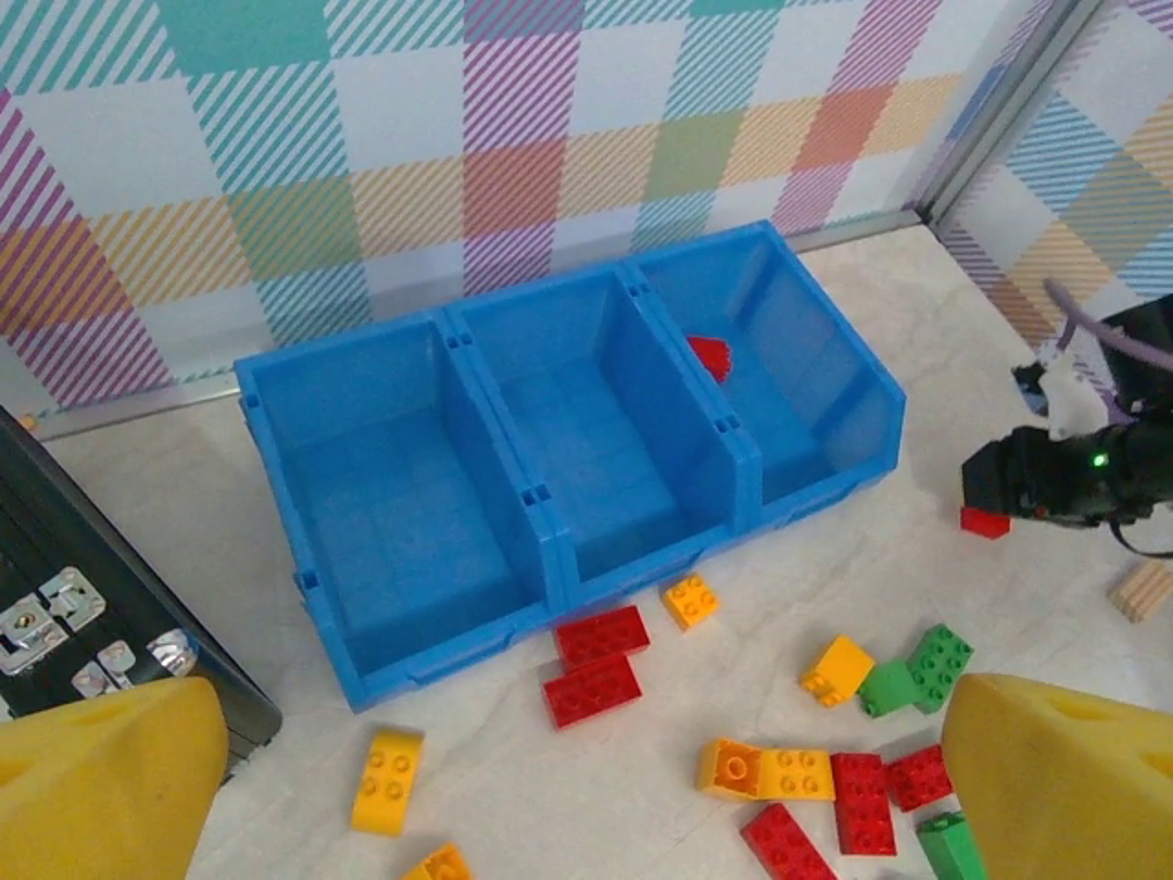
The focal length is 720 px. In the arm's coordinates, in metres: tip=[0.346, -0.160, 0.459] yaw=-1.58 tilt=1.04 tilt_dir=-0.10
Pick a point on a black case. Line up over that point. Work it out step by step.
Black case: pixel (55, 530)
Where the gripper would land: (476, 871)
Offset right in the picture ≈ -0.200 m
Offset up in the picture ≈ 0.119 m
Picture right, in the arm's axes = (cos(yaw), sin(yaw)) = (cos(-1.58), sin(-1.58)) = (-0.009, -1.000)
Picture up, in the arm's axes = (-sin(yaw), cos(yaw)) = (1.000, -0.009)
Move = offset right * picture right + offset up * picture up = -0.200 * (-0.009, -1.000) + 0.119 * (1.000, -0.009) = (0.121, 0.199) m
Target = tip + move = (0.346, -0.160) + (0.121, 0.199) = (0.467, 0.039) m
Distance to move = sqrt(0.121^2 + 0.199^2) = 0.233 m
Lined up before moving (within 0.02 m)? 0.233 >= 0.02, so no
